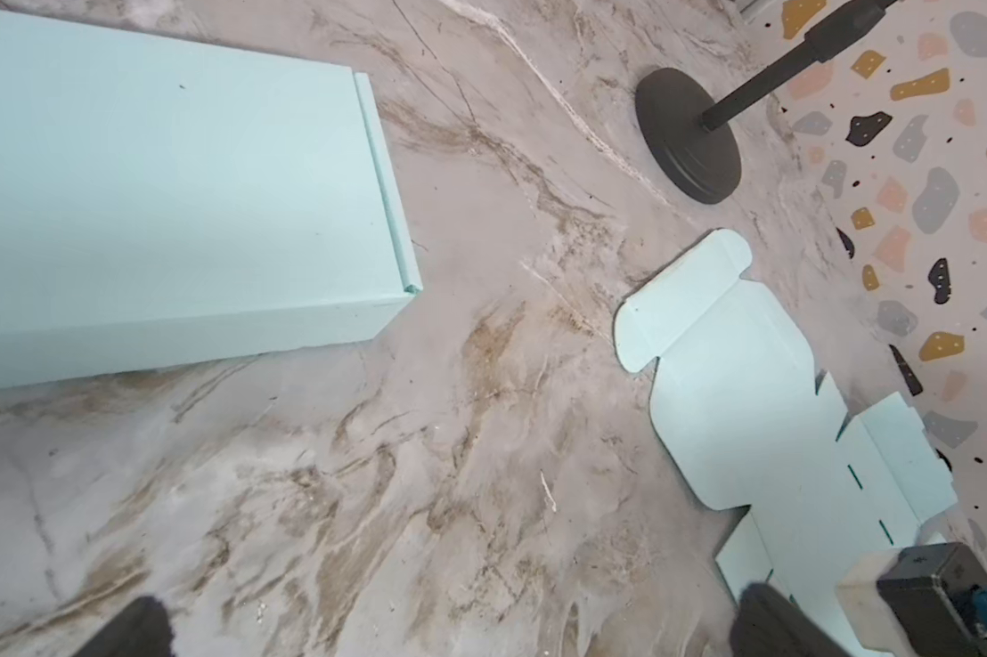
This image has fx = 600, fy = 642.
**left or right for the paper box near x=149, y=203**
left

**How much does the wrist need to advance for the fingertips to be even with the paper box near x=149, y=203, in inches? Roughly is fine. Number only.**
5

